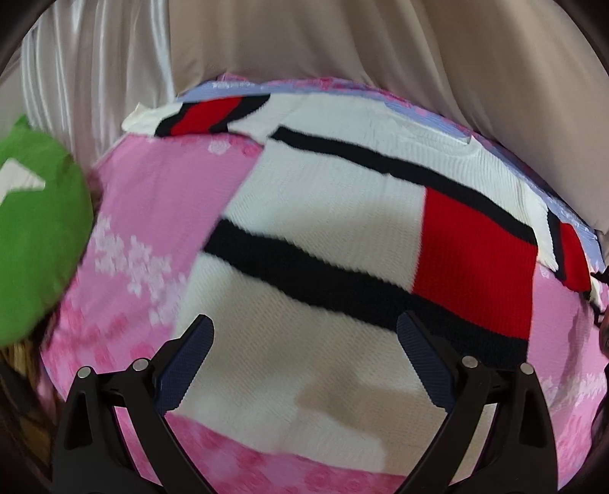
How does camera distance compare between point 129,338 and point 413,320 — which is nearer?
point 413,320

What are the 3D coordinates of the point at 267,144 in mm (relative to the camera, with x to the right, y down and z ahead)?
(-51, -148, 309)

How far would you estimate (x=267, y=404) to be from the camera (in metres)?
0.161

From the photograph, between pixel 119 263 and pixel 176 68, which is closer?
pixel 119 263

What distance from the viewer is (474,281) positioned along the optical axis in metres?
0.220

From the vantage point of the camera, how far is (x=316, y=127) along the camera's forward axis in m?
0.335

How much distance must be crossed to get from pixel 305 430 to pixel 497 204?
410 mm

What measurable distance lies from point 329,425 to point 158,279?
0.721ft

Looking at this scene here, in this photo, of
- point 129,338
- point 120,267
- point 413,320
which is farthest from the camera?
point 120,267

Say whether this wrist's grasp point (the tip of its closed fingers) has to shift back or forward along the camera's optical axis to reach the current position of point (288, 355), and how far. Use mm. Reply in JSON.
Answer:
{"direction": "forward", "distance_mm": 52}

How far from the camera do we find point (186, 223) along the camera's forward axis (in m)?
0.245

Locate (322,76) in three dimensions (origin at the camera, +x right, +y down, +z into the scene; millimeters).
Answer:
(47, -429, 467)

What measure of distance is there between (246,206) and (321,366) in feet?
0.599

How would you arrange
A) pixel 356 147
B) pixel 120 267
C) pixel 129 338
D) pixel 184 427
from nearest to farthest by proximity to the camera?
pixel 184 427 < pixel 129 338 < pixel 120 267 < pixel 356 147

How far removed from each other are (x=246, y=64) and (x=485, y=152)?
605mm

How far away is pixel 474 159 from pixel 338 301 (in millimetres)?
379

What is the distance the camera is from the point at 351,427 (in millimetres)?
152

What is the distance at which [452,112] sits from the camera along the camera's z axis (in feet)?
1.302

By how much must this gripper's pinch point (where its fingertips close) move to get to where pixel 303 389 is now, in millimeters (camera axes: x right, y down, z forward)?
(0, 83, 38)

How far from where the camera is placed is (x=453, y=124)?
39.6 centimetres

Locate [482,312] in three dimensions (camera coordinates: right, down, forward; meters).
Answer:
(0.204, 0.073, 0.202)

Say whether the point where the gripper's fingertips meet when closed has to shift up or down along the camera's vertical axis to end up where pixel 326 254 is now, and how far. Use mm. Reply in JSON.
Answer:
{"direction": "up", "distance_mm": 29}

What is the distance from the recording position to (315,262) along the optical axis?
225mm

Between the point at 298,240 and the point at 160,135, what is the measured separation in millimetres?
341

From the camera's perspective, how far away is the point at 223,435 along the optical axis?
14.3cm

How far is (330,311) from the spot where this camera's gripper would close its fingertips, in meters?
0.080

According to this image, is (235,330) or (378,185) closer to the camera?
(235,330)
